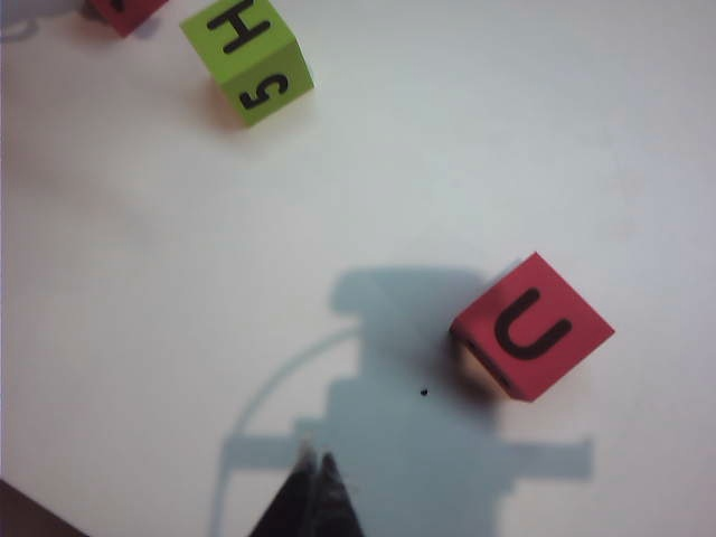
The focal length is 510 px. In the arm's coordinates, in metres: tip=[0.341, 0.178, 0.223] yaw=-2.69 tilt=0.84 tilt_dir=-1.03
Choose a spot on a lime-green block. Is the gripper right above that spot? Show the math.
Lime-green block: at (244, 44)
Spot straight below the gripper: (387, 434)
Offset right in the image: about -0.078 m
Offset up in the image: about 0.209 m
Image right, in the arm's axes = (cos(yaw), sin(yaw)) = (cos(-2.69), sin(-2.69)) = (-0.900, -0.436)
Image up, in the arm's axes = (-sin(yaw), cos(yaw)) = (0.436, -0.900)
Move = offset right * image right + offset up * image up = -0.078 * (-0.900, -0.436) + 0.209 * (0.436, -0.900) = (0.161, -0.154) m
Goal = tip + move = (0.341, 0.178) + (0.161, -0.154) = (0.502, 0.024) m
Distance to move = sqrt(0.161^2 + (-0.154)^2) = 0.223 m
Lined up (within 0.02 m)? 0.223 >= 0.02, so no
